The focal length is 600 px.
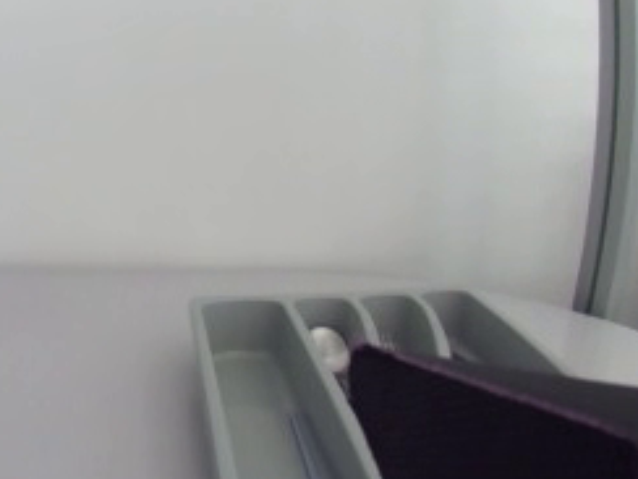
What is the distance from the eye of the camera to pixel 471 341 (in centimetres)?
57.6

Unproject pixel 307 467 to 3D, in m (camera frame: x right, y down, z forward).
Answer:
(-0.002, 0.154, 0.386)

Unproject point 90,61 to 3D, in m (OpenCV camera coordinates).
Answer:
(-0.289, -0.232, 0.703)

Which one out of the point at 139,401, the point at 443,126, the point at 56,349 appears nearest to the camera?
the point at 139,401

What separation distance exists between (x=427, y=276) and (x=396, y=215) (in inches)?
4.42

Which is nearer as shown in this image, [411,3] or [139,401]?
[139,401]

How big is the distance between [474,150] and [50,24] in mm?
631

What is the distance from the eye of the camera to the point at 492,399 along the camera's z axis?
7.0 cm

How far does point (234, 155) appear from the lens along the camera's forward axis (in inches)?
30.93

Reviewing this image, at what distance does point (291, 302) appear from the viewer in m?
0.544

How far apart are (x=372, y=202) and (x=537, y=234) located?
309 mm

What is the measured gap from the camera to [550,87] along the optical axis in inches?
35.15

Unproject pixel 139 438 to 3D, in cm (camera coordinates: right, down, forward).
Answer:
(-12.5, 14.7, 40.4)

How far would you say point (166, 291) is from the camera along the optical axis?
0.703 m

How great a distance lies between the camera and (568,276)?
991mm

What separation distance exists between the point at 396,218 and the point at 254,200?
213mm

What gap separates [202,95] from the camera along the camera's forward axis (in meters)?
0.754

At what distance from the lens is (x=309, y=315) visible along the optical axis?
0.555 meters

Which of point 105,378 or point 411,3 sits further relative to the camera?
point 411,3

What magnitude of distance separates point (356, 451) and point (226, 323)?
229 millimetres

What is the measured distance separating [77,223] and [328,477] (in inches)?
21.02

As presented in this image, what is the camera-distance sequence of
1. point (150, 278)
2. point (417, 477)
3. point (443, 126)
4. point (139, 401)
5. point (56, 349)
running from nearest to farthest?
1. point (417, 477)
2. point (139, 401)
3. point (56, 349)
4. point (150, 278)
5. point (443, 126)

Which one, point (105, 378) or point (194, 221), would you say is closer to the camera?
point (105, 378)
